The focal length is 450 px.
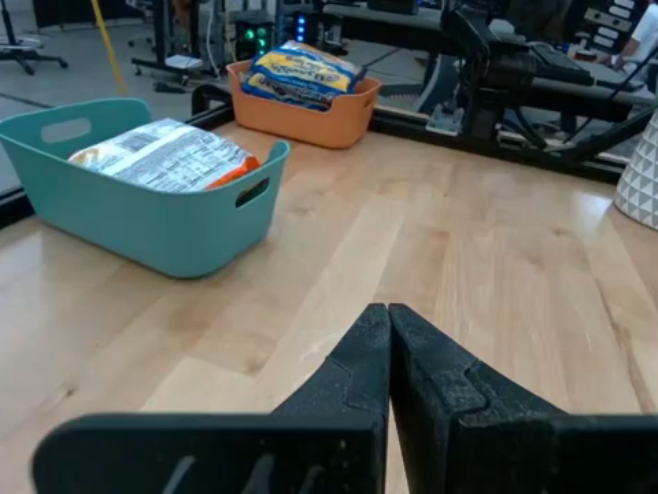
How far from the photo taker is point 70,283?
31.6 cm

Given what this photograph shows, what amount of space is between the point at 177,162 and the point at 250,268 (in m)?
0.100

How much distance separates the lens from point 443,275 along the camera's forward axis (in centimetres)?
37.8

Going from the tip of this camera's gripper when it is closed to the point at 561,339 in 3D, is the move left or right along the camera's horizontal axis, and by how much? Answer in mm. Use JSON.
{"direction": "right", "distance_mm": 157}

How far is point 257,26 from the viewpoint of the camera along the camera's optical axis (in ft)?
15.310

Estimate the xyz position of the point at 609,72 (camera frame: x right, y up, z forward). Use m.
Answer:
(0.658, 0.410, 1.010)

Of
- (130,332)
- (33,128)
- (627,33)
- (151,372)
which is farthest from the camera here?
(627,33)

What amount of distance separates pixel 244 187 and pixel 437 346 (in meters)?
0.260

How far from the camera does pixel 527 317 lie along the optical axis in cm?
33.8

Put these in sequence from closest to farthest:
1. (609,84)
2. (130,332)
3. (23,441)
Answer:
(23,441) < (130,332) < (609,84)

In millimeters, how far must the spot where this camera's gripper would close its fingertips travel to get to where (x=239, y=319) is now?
210

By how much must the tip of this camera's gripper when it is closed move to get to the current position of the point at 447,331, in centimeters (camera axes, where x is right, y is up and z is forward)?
(7.1, -4.0, 20.5)

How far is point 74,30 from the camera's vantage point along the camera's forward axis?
504.1cm

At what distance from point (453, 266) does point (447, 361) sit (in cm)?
33.1

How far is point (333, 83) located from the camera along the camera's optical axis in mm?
572

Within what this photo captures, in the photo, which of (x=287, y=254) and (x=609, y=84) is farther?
(x=609, y=84)

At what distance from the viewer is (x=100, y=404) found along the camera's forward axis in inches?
9.27

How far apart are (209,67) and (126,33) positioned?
1.770 m

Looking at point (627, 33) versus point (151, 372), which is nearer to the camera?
point (151, 372)

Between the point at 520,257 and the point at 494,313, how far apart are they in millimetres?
105

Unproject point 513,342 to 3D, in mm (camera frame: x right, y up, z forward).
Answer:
(132, -68, 311)

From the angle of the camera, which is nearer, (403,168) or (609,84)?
(403,168)

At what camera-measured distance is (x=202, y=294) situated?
32.2 centimetres

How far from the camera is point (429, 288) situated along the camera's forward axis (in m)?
0.357

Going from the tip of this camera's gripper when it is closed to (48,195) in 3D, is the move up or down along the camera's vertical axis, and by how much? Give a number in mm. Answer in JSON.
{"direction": "up", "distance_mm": 58}

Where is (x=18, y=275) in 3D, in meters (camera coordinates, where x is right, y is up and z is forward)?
(-0.219, -0.020, 0.319)

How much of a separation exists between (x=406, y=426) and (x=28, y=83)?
4.272 m
